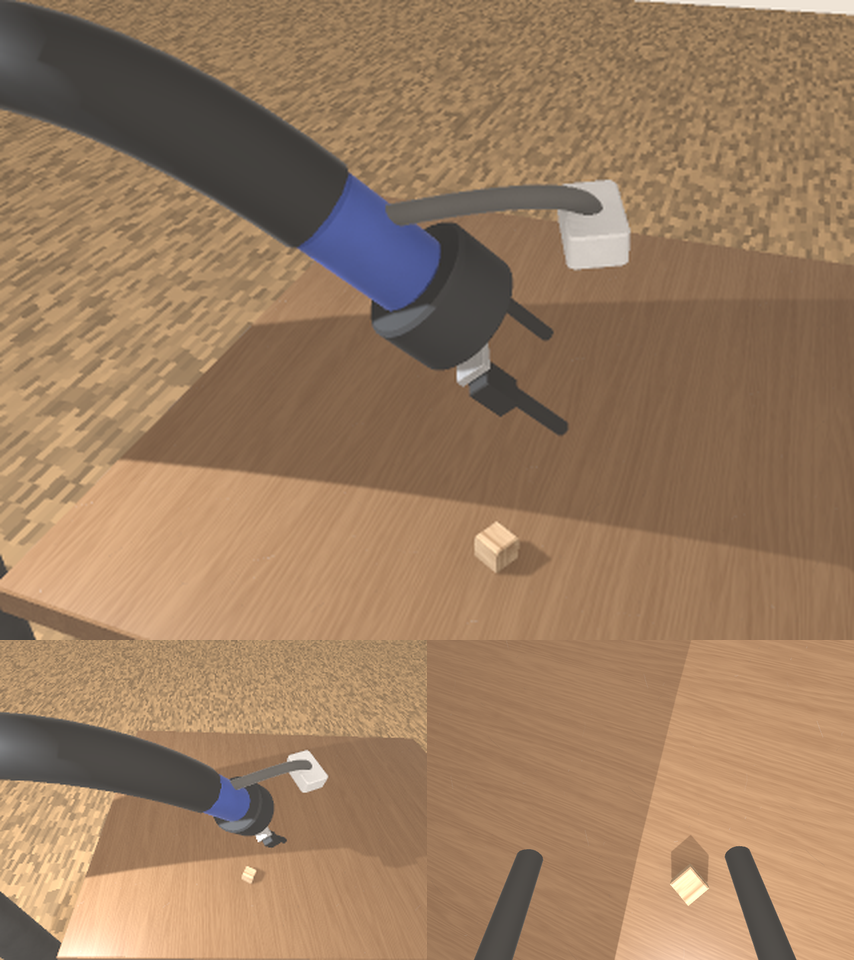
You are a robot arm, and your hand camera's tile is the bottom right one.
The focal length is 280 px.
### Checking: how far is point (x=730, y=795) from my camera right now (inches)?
10.3 inches.

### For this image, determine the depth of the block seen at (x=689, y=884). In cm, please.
23.7 centimeters.

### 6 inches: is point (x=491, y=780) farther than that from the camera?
Yes.

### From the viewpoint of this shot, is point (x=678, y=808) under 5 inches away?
No.

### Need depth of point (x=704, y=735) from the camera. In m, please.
0.270 meters.

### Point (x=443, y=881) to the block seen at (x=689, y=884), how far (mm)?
261 millimeters.

